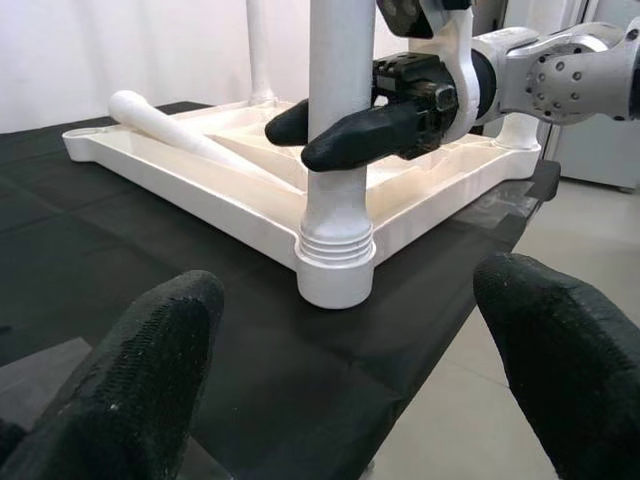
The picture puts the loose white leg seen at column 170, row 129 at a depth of 47.9 centimetres.
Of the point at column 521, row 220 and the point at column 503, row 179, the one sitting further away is the point at column 503, row 179.
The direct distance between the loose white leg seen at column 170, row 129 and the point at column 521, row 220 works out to 39.9 centimetres.
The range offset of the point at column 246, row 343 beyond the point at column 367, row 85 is 3.6 centimetres.
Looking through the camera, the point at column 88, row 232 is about 38.1 centimetres away.
